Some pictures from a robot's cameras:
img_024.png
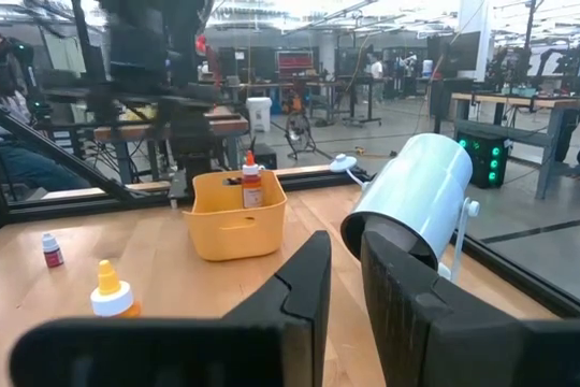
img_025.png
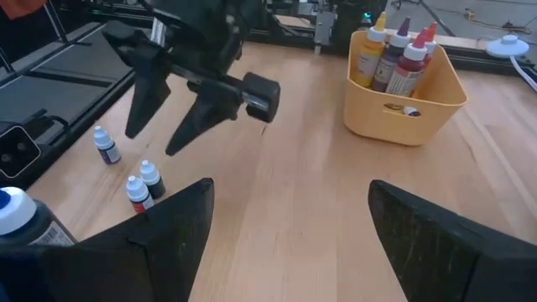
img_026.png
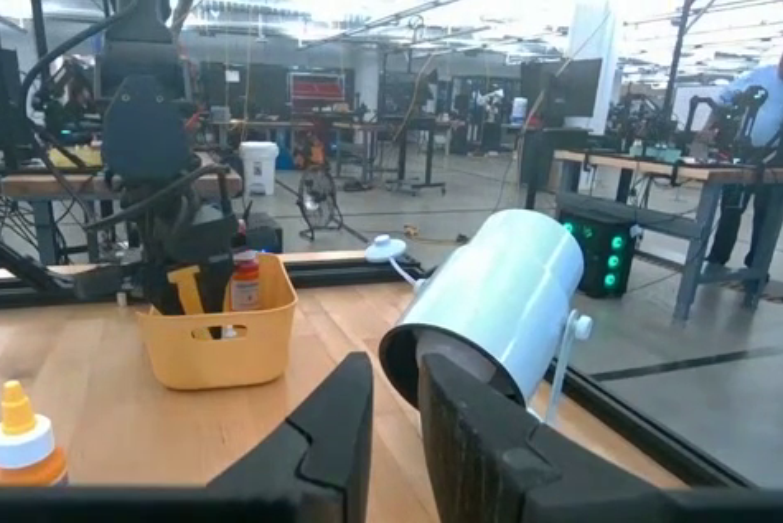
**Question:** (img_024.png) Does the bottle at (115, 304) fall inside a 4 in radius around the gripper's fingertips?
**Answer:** no

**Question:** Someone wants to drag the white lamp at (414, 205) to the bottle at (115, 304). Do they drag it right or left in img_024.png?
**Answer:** left

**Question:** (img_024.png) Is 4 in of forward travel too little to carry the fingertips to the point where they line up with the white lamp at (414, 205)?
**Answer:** yes

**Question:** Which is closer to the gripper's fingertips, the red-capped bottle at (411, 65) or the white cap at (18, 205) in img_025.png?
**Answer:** white cap

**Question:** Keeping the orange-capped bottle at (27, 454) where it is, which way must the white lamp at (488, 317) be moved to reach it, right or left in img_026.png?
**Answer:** left

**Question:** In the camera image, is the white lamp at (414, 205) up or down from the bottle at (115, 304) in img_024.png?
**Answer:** up

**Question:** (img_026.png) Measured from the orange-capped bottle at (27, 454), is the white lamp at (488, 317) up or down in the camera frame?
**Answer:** up

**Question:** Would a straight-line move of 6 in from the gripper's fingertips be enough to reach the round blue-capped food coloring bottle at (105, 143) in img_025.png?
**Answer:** no

